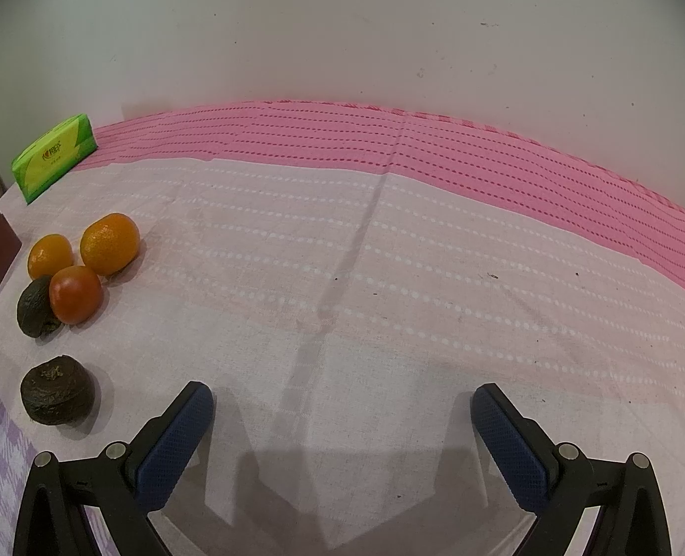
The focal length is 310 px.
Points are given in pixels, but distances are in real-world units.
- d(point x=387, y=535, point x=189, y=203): 21.6 centimetres.
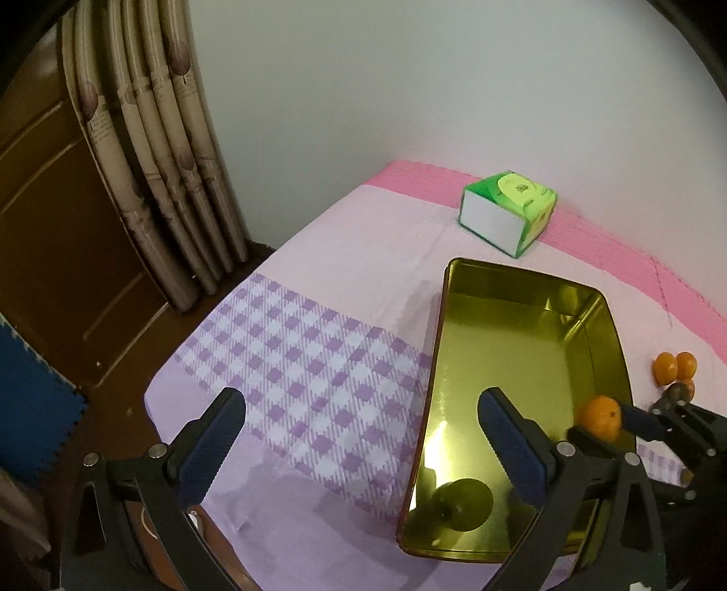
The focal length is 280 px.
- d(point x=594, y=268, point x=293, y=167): 72.6 centimetres.
